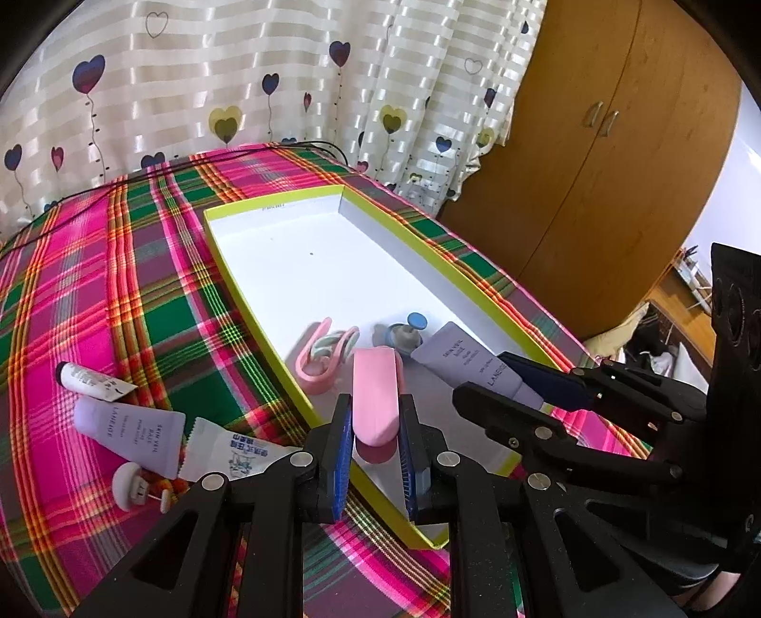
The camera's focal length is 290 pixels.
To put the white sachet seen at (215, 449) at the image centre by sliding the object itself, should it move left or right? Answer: right
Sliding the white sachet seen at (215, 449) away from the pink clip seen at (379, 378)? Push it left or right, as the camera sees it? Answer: left
